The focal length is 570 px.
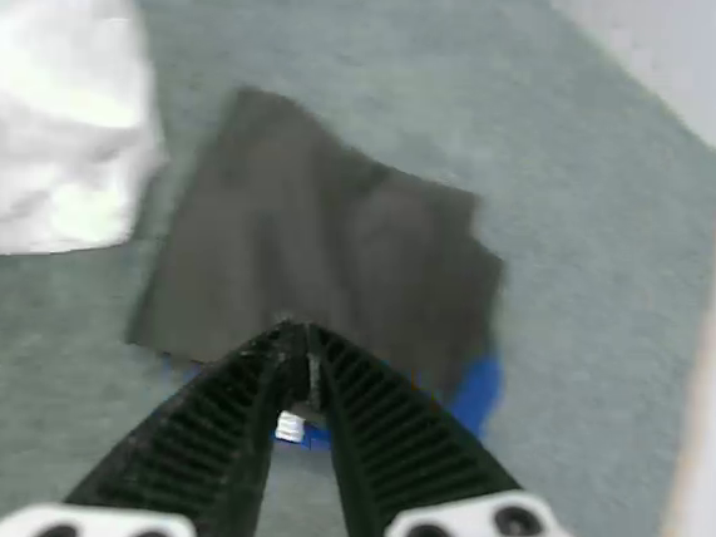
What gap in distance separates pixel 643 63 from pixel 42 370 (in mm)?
657

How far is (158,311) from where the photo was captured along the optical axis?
10.55 inches

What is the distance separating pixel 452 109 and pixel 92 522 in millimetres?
353

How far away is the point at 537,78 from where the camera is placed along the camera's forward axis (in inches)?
16.46

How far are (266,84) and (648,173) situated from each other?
0.32 metres

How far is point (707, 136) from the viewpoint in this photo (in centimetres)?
54.6

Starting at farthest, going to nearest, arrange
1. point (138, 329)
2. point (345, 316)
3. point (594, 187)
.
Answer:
point (594, 187) > point (345, 316) > point (138, 329)

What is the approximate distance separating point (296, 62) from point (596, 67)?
24.9 cm

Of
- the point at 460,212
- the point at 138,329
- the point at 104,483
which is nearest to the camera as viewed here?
the point at 104,483

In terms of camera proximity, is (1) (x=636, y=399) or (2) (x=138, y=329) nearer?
(2) (x=138, y=329)

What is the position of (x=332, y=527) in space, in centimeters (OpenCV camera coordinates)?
(-1.4, 14.7, 32.6)

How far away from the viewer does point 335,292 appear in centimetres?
30.3

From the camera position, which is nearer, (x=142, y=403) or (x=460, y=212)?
(x=142, y=403)

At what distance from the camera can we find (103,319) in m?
0.28

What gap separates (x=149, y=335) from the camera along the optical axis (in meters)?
0.26

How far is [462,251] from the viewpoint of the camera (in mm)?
341

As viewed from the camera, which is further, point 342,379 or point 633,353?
point 633,353

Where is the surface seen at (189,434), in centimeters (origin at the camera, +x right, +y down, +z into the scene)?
(-2.8, 2.7, 9.3)

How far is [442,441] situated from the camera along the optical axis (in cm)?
9.6

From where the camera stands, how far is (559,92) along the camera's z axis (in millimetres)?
427

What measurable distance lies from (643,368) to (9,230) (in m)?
0.43

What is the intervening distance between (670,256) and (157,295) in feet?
1.32

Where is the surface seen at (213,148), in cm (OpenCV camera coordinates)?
(-7.5, -6.2, 29.3)
